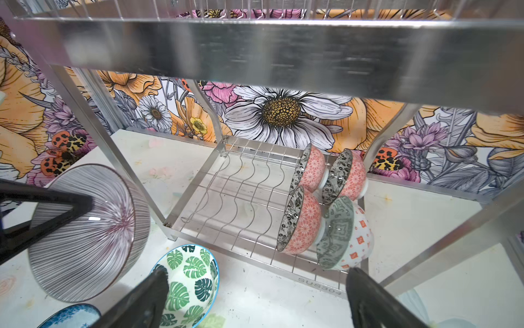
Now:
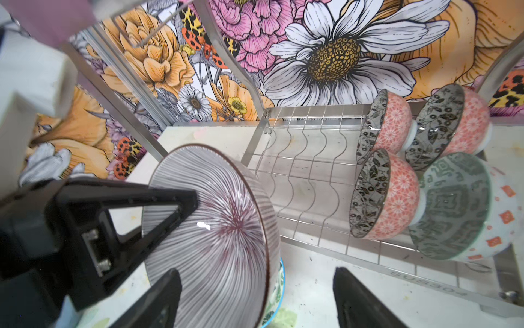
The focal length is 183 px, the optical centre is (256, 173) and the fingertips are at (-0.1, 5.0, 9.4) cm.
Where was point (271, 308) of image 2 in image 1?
[202, 311]
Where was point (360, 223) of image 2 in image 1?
[284, 241]
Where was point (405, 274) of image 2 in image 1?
[306, 279]
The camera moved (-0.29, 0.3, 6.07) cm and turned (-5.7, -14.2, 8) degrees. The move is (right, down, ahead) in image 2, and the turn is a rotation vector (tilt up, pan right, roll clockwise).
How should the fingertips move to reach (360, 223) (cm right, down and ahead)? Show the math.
Match in image 1: (284, 241)
Lens distortion: small
Without the rotation = (284, 241) rotated by (5.7, 14.2, -8) degrees = (340, 217)
Disparity in x = 340 - 360 = -20 px
Pixels from centre = 340 - 256 = 84 px
Depth = (focal length * move right - pixels from centre * move ahead) / disparity = (183 * (-0.29) - 84 * 6.07) / (-20) = (-53.07 - 509.88) / (-20) = -562.95 / (-20) = 28.1 cm
Right of the camera ~ 15.9 cm
Down from the camera ~ 7.2 cm
From the fingertips = (right, down, depth) - fingertips = (15.9, 7.2, 28.1) - (-0.1, 5.0, 9.4) = (16.0, 2.2, 18.7) cm
Would closing now pinch that exact spot? no
